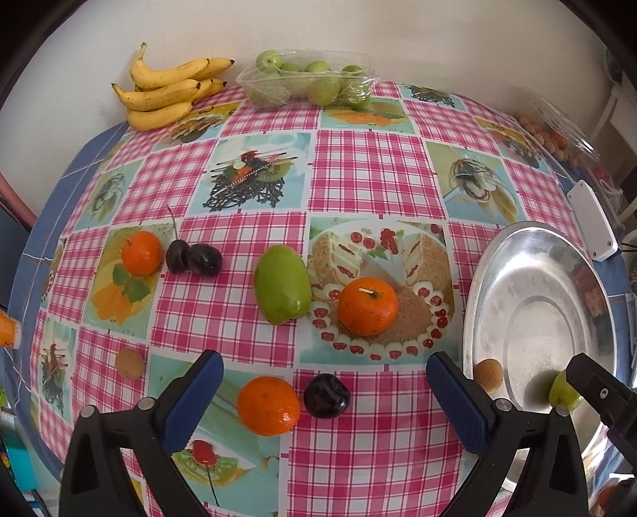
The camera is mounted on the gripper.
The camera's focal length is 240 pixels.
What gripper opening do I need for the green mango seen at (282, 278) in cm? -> 3.4 centimetres
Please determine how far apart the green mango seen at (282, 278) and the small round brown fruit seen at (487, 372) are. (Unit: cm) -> 14.7 centimetres
